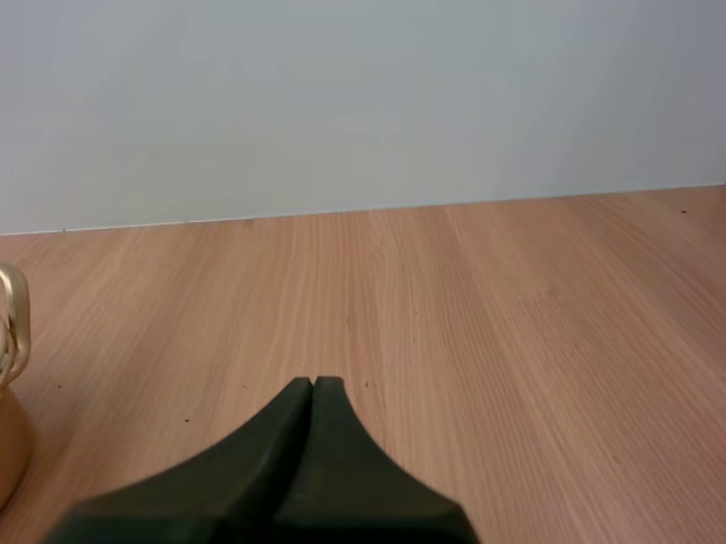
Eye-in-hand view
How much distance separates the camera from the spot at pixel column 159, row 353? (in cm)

31.9cm

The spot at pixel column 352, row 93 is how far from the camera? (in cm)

41.9cm

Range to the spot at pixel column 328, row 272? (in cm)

39.3cm

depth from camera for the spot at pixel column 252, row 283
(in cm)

38.5cm

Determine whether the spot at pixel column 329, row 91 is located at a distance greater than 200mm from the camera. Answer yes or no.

yes

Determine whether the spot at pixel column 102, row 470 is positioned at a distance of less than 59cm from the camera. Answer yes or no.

yes

